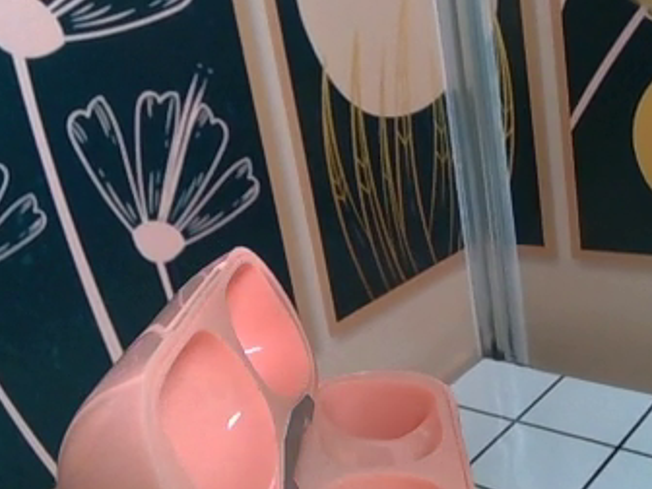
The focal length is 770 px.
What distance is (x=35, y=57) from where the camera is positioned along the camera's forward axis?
49.7cm

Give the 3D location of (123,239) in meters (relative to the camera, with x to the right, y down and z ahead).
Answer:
(-0.142, -0.003, 0.550)

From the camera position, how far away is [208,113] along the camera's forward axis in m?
0.593

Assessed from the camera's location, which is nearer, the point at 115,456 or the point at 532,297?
the point at 115,456

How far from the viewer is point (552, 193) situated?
792 mm

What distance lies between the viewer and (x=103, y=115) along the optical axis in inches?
20.97

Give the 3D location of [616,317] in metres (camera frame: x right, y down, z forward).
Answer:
(0.303, 0.076, 0.782)

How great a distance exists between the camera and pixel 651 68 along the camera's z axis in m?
0.680

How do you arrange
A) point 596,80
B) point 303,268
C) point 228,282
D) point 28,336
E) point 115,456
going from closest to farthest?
point 115,456 → point 228,282 → point 28,336 → point 303,268 → point 596,80

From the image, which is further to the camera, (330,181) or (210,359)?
(330,181)

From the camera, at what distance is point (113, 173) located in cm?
54.0

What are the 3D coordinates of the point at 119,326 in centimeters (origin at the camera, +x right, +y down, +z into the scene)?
(-14.6, 5.9, 55.1)

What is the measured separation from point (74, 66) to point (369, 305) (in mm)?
351

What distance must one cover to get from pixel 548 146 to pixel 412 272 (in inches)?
7.47

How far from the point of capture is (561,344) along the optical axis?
84.1cm

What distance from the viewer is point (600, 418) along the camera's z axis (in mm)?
674

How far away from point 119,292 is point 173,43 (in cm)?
18.3

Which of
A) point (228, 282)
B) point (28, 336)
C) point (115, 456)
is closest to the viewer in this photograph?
point (115, 456)

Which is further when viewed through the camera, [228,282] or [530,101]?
[530,101]

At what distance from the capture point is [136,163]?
55.3cm

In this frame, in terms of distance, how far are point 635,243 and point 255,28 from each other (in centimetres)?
41.9

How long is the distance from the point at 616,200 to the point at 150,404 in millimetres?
747

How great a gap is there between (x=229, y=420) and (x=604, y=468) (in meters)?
0.600
